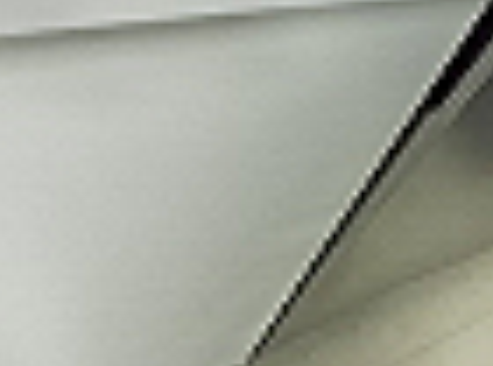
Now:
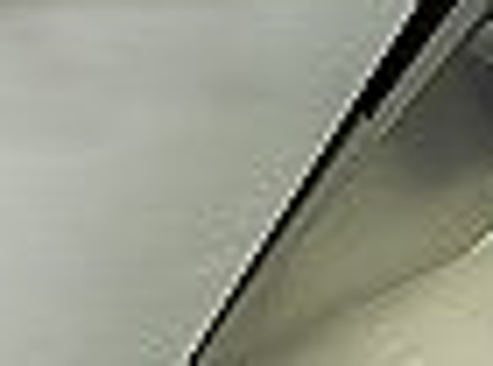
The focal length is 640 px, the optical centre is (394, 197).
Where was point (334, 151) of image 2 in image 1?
[406, 138]
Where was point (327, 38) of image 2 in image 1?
[404, 52]
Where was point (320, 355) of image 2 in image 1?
[385, 324]
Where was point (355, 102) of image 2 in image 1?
[424, 100]
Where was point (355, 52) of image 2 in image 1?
[426, 62]
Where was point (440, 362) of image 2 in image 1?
out of view
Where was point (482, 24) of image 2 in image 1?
out of view
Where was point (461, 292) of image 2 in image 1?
out of view
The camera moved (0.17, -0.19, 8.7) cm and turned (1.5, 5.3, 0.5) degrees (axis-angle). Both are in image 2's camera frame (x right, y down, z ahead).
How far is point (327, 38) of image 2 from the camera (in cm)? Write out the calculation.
Same point in image 1: (404, 52)
Lens distortion: small
With the camera's turn undone = (404, 52) rotated by (-1.5, -5.3, -0.5) degrees = (344, 69)
Shift in y = 69 − 38 = 31 px
Pixels from centre = 69 − 197 = -128 px
Depth = (focal length × move down − pixels from centre × move ahead) / shift = (640 × (-0.19) − (-128) × 8.7) / 31 = (-121.6 − (-1113.6)) / 31 = 992 / 31 = 32.0 cm
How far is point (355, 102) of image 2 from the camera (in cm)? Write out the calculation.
Same point in image 1: (424, 100)
Lens distortion: small
With the camera's turn undone = (424, 100) rotated by (-1.5, -5.3, -0.5) degrees = (364, 117)
Shift in y = 117 − 102 = 15 px
Pixels from centre = 117 − 197 = -80 px
Depth = (focal length × move down − pixels from centre × move ahead) / shift = (640 × (-0.19) − (-80) × 8.7) / 15 = (-121.6 − (-696)) / 15 = 574.4 / 15 = 38.3 cm
